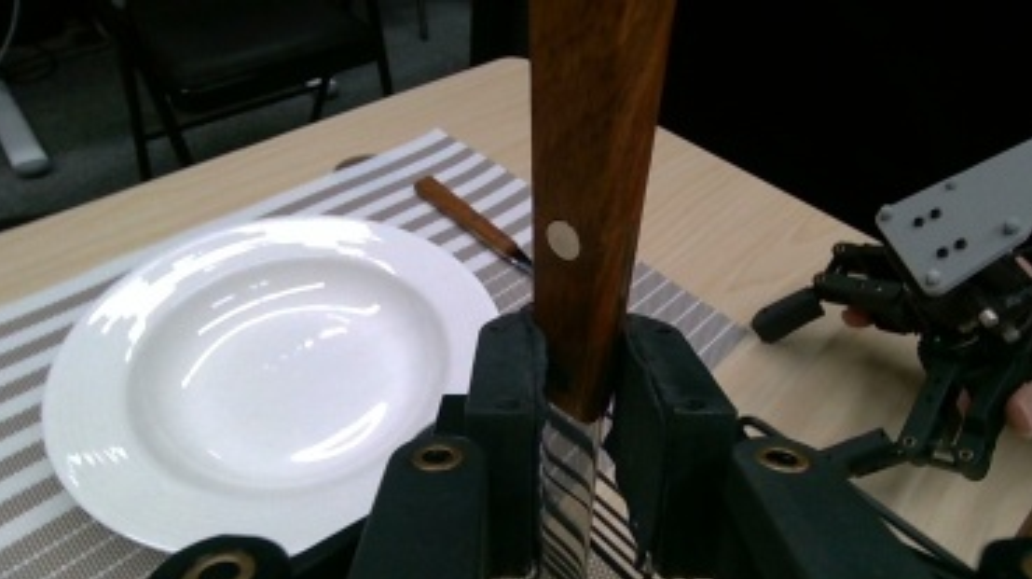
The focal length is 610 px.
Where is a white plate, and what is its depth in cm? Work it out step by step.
Pixel: (264, 359)
Edges: (126, 535), (378, 225)
Size in pixels = √((378 - 126)² + (535 - 225)²) = 400 px
Real size ≈ 20.3 cm
Distance from the camera = focal length · real size / size in pixels = 610 · 20.3 / 400 = 31.0 cm
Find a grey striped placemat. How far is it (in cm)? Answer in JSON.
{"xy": [37, 574], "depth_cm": 24.8}
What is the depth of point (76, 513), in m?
0.267
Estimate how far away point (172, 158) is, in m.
1.500
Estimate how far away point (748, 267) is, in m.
0.423
